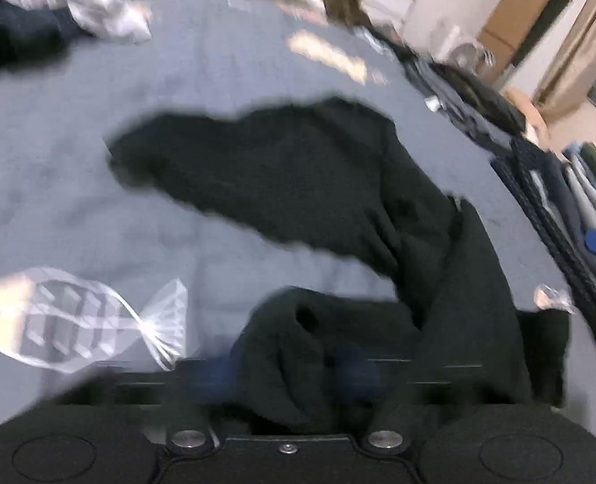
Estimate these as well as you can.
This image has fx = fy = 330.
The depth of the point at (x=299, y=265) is 22.7 centimetres.
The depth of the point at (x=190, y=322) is 16.5 centimetres.
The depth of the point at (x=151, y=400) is 7.4 centimetres.
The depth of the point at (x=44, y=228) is 16.0 centimetres.
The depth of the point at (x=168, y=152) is 21.8 centimetres.
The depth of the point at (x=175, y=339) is 15.5 centimetres.
